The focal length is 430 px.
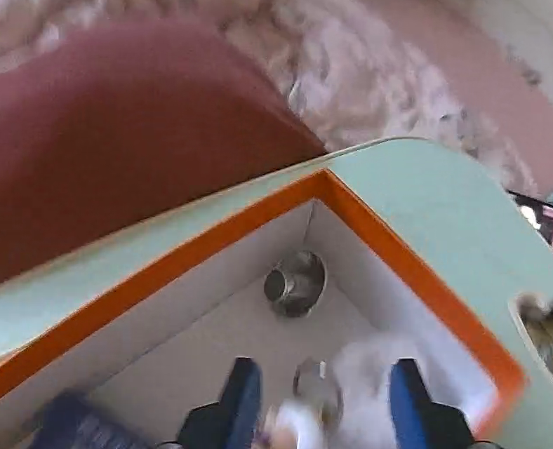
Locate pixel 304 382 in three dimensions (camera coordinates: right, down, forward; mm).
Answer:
(12, 74, 194)

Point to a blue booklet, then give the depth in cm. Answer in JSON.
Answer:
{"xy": [85, 438], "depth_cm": 15.5}

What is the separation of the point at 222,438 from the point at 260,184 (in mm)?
193

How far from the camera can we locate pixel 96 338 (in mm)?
158

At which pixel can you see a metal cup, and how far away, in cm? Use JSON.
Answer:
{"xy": [294, 284], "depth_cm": 21.9}

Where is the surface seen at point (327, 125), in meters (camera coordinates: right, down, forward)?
(0.061, -0.121, 0.519)

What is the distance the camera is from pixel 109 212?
228 mm

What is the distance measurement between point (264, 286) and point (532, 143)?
2.038 feet

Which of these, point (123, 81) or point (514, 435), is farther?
point (123, 81)

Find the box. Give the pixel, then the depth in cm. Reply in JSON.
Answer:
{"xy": [156, 270], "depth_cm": 15.8}

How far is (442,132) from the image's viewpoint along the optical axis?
20.83 inches

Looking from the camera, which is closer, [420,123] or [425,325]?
[425,325]

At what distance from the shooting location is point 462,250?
0.832 feet

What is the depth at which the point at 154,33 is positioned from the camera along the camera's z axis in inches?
10.94

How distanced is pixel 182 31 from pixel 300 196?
18.2 cm

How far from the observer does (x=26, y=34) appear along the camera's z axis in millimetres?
395

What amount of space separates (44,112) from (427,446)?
24.5 cm

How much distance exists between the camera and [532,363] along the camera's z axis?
21.3 cm

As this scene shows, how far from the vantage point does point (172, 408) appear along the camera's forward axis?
182 millimetres
